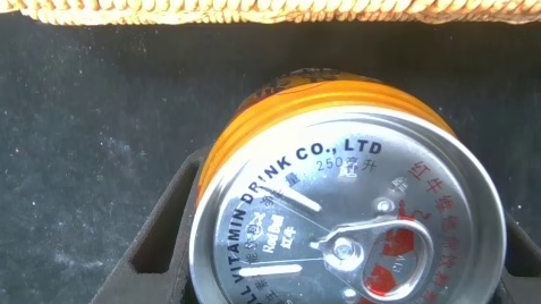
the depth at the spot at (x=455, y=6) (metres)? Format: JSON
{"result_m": 0.073}

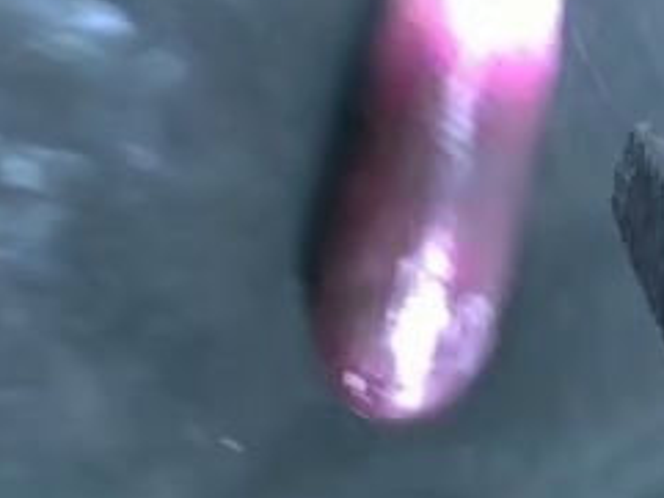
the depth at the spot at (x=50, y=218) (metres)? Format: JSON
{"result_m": 0.197}

